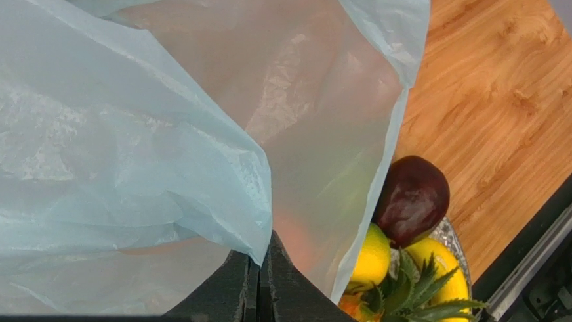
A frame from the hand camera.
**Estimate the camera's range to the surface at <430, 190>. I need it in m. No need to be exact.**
0.39 meters.

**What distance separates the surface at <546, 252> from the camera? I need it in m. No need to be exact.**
0.53 meters.

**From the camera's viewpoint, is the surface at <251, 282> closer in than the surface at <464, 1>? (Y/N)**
Y.

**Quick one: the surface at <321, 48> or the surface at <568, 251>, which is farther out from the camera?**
The surface at <568, 251>.

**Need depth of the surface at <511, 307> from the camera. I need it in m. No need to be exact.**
0.49 meters.

